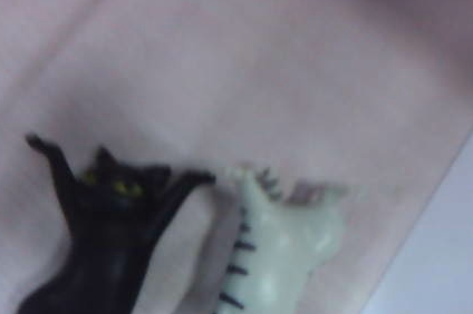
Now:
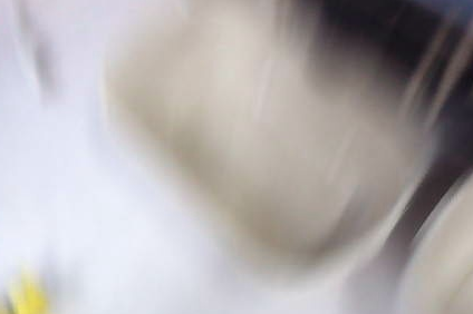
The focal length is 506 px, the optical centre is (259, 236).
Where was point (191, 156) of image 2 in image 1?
out of view
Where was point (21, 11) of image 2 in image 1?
out of view
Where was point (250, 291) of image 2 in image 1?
out of view
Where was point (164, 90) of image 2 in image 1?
out of view
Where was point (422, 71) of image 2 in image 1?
out of view
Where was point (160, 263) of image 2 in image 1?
out of view
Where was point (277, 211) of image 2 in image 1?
out of view
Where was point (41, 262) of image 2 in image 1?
out of view
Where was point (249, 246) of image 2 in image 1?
out of view
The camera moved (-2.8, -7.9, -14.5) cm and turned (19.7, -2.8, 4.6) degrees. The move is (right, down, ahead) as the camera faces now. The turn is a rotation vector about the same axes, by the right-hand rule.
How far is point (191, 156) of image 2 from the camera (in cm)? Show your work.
Same point in image 1: out of view, so can't triangulate
Estimated depth ≈ 33.4 cm
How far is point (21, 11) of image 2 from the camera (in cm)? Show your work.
Same point in image 1: out of view, so can't triangulate
Estimated depth ≈ 38.8 cm
